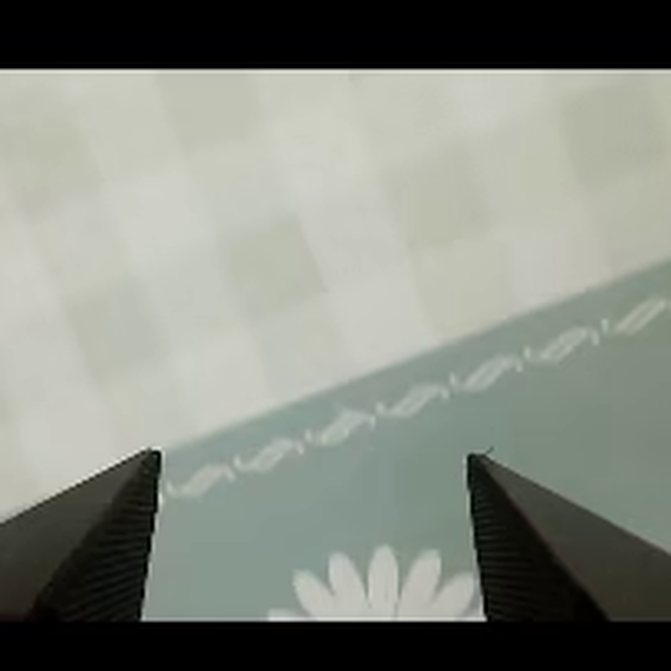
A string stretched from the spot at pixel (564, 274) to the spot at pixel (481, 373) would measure 6 centimeters.
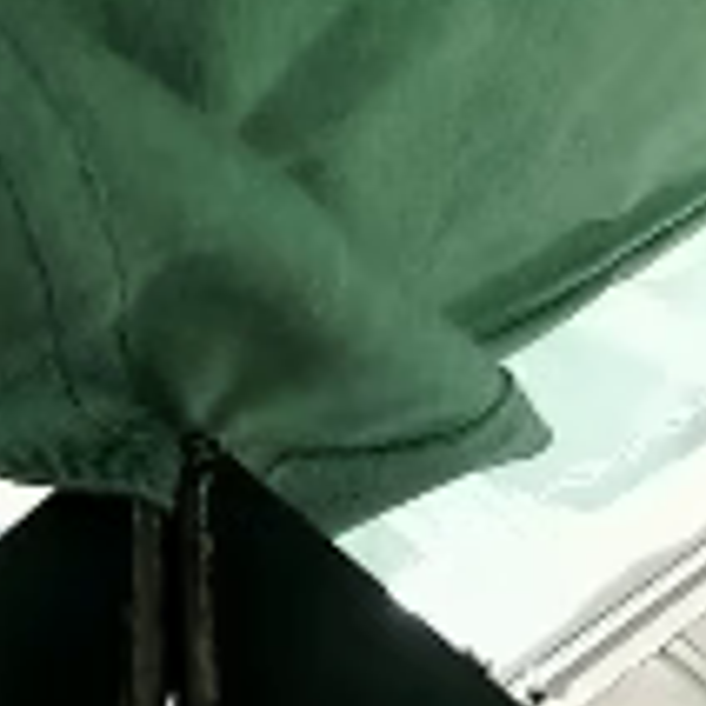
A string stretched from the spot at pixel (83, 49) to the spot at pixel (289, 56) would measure 3 centimeters.
